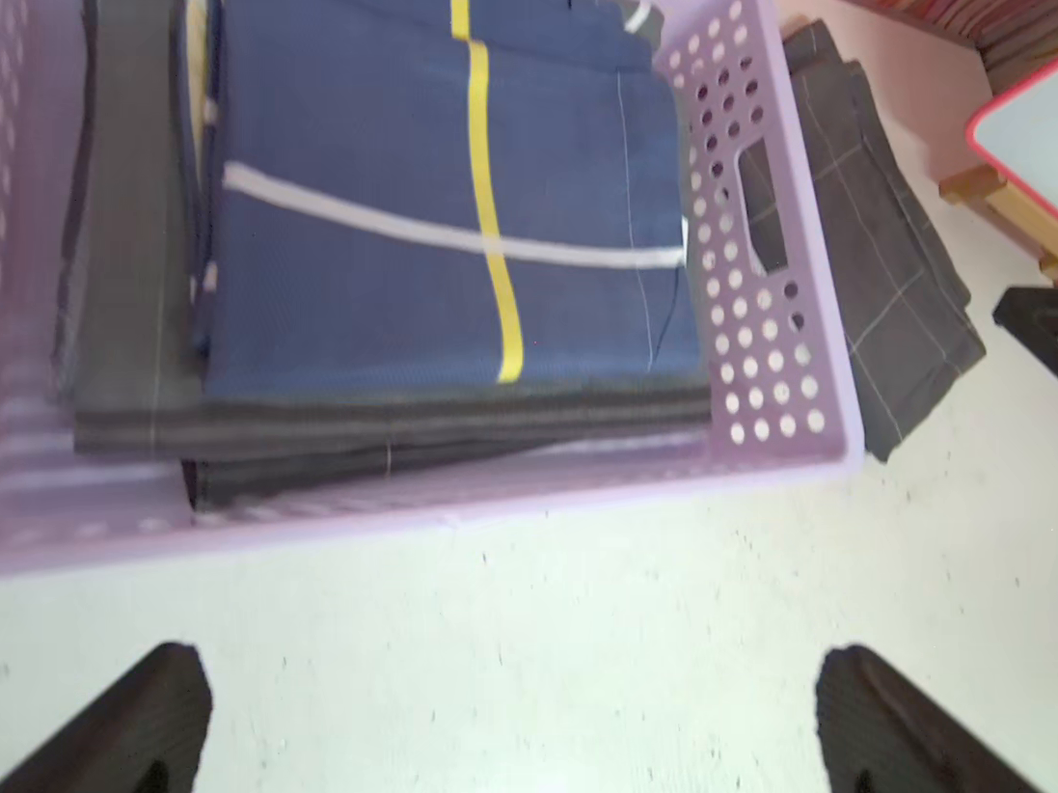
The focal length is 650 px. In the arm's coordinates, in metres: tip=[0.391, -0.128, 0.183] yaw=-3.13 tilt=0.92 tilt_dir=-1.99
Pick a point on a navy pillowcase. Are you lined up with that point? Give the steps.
Navy pillowcase: at (444, 198)
Where the gripper would land if it went straight down: (283, 612)
Gap right in the picture ≈ 0.039 m
Gap up in the picture ≈ 0.146 m
Picture right, in the arm's axes = (cos(yaw), sin(yaw)) = (cos(-3.13), sin(-3.13)) = (-1.000, -0.012)
Picture up, in the arm's axes = (-sin(yaw), cos(yaw)) = (0.012, -1.000)
Move = gap right · picture right + gap up · picture up = 0.039 · (-1.000, -0.012) + 0.146 · (0.012, -1.000) = (-0.037, -0.146) m
New position = tip + move = (0.391, -0.128) + (-0.037, -0.146) = (0.354, -0.274) m
Length of the move = √((-0.037)² + (-0.146)²) = 0.151 m
Lined up (within 0.02 m)? 0.151 ≥ 0.02, so no
